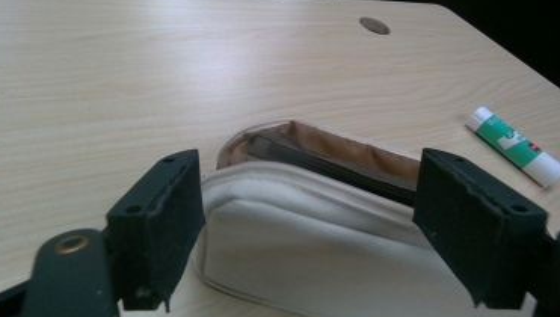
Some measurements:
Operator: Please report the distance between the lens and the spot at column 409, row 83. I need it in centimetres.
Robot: Close to 39.2 centimetres.
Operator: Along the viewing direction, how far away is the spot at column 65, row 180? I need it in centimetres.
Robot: The spot at column 65, row 180 sits about 20.3 centimetres away.
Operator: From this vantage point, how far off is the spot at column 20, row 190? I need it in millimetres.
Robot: Depth: 192 millimetres.
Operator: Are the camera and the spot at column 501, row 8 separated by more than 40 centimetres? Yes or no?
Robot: yes
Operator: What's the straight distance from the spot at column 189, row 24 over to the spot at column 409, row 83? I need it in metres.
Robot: That's roughly 0.265 metres.
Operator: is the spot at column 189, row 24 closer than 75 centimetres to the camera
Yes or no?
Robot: yes
